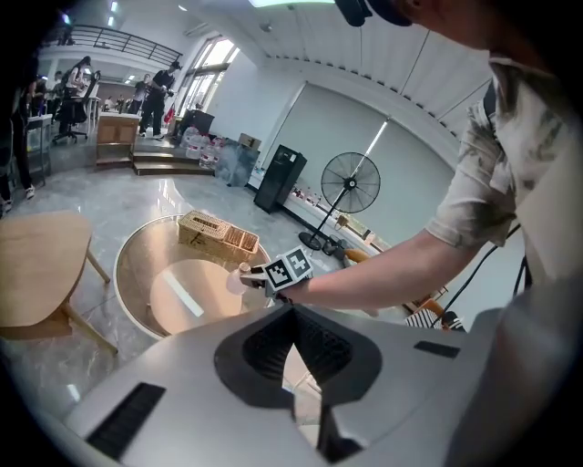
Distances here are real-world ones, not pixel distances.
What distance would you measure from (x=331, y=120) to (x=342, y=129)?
0.291 meters

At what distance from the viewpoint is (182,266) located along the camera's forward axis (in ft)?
2.076

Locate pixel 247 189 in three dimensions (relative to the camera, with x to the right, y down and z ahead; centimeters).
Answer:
(-95.1, -97.9, 282.2)

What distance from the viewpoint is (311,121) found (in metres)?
2.197

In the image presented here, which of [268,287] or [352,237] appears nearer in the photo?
[268,287]

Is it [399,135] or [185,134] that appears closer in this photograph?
[399,135]

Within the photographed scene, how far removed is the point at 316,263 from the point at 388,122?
2.799 metres

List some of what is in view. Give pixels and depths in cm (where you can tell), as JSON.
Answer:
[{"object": "container", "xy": [236, 275]}, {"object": "standing fan", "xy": [351, 181], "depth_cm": 173.3}]

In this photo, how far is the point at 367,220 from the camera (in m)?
2.372

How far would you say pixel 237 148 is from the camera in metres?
2.169

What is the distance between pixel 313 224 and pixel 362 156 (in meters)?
1.450

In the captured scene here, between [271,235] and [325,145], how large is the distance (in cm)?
195.3

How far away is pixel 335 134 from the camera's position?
2.142 meters

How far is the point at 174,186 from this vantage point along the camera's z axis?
1.532m

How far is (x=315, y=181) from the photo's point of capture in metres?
2.489

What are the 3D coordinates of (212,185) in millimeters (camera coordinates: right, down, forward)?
(-1375, -857, 2147)

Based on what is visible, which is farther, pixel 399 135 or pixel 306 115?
pixel 306 115

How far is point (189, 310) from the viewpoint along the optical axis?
49.7 cm
